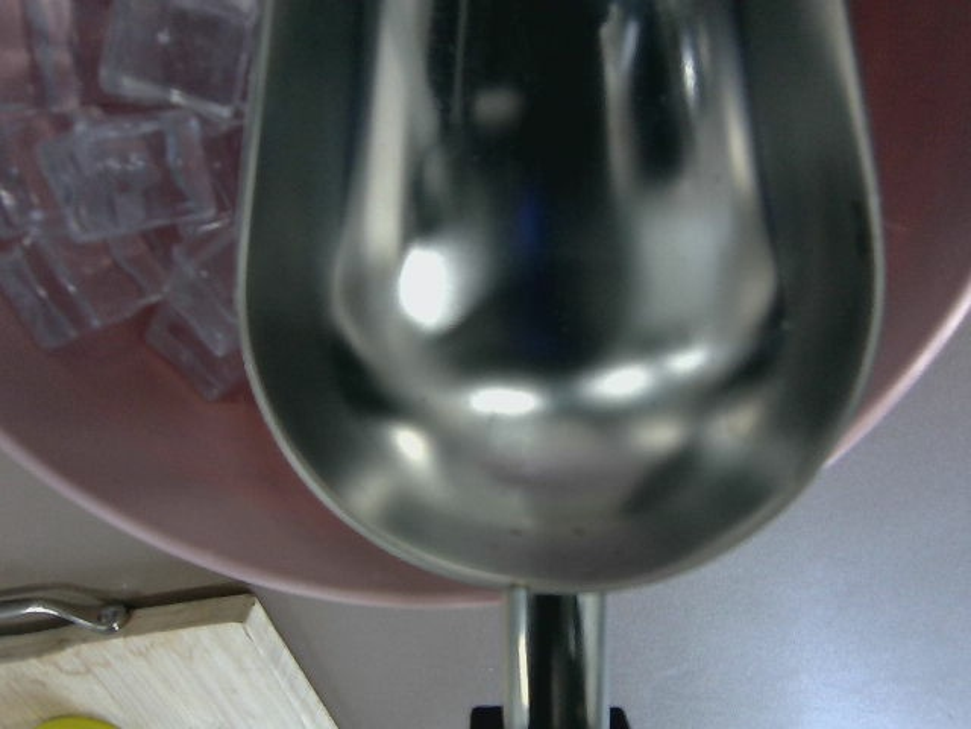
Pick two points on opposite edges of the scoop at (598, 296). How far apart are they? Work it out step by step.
Physical size ≈ 12.7 cm
Edge pixels: (238, 296), (882, 296)
Size in the image = 882 - 238 = 644 px
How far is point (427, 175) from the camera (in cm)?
12.5
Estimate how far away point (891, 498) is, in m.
0.27
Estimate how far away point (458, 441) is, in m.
0.13
